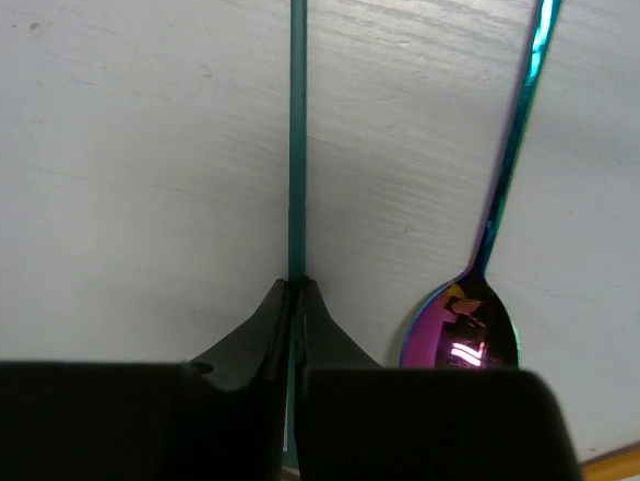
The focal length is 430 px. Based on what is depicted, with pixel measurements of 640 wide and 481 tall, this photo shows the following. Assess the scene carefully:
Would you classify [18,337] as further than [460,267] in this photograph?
Yes

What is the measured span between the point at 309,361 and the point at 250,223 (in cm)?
7.3

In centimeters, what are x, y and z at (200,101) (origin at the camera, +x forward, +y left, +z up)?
(13.2, 3.7, 4.3)

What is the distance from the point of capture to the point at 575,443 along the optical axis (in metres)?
0.159

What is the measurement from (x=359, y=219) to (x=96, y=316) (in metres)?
0.105

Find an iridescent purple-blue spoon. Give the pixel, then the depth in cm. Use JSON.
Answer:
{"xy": [466, 333], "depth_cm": 13.3}

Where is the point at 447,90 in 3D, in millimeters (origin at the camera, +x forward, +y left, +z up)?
(125, -37, 44)

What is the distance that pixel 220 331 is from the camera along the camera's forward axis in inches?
6.16

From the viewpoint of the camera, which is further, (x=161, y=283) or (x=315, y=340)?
(x=161, y=283)

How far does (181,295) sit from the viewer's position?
0.153 m

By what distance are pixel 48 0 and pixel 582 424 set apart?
22.8 cm

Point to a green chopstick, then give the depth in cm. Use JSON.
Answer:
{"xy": [298, 128], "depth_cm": 13.2}

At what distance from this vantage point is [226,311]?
0.154 m

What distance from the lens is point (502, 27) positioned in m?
0.119

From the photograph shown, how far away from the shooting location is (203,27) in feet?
0.410

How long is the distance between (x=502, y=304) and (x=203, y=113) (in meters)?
0.112

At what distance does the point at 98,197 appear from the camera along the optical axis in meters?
0.144

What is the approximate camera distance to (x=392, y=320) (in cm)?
14.9

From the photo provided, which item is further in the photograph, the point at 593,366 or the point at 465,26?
the point at 593,366
